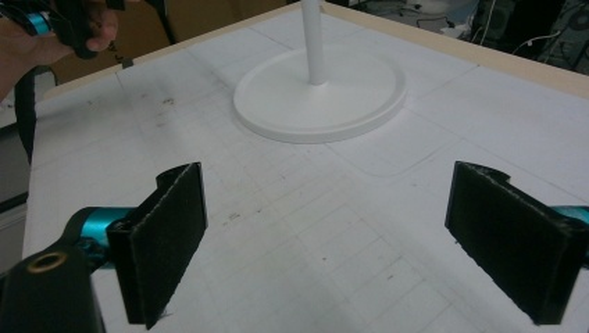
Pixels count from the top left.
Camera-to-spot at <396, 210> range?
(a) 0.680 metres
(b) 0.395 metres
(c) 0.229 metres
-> c
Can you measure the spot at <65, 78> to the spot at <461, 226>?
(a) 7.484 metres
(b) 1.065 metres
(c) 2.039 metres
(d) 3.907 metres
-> c
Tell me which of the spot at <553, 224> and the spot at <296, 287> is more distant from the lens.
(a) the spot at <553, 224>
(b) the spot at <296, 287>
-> b
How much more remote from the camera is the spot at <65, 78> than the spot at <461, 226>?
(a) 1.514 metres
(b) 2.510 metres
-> a
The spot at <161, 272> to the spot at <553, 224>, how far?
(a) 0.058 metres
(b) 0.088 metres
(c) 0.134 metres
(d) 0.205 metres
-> b
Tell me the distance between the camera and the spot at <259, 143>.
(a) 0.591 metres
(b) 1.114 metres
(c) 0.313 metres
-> c
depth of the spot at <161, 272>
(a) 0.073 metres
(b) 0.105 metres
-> a
